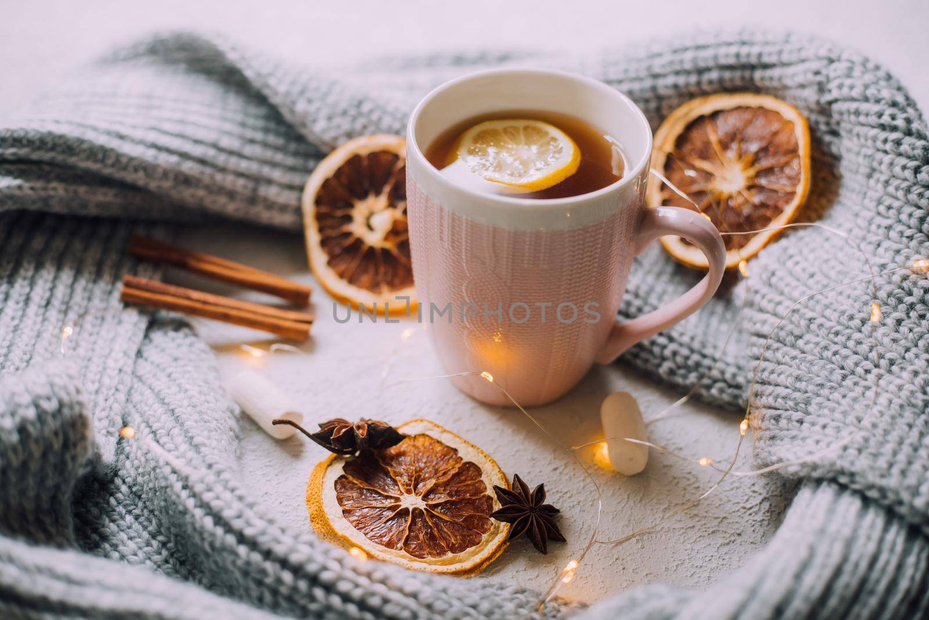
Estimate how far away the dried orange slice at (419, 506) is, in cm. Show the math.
Opposite edges: (307, 485), (508, 485)
True size ≈ 6.9 cm
Size in pixels = 508 - 307 = 201 px
Focal length ≈ 1120 px
Distance = focal length × true size / size in pixels = 1120 × 6.9 / 201 = 38.4 cm
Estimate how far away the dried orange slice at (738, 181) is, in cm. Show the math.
Opposite edges: (728, 92), (728, 269)
True size ≈ 6.9 cm
Size in pixels = 269 - 92 = 177 px
Distance = focal length × true size / size in pixels = 1120 × 6.9 / 177 = 43.7 cm
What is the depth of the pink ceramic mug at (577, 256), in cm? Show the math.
Opposite edges: (535, 69), (535, 406)
True size ≈ 11.4 cm
Size in pixels = 406 - 69 = 337 px
Distance = focal length × true size / size in pixels = 1120 × 11.4 / 337 = 37.9 cm
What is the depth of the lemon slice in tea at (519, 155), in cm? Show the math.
Opposite edges: (461, 137), (579, 165)
True size ≈ 4.3 cm
Size in pixels = √((579 - 461)² + (165 - 137)²) = 121 px
Distance = focal length × true size / size in pixels = 1120 × 4.3 / 121 = 39.8 cm
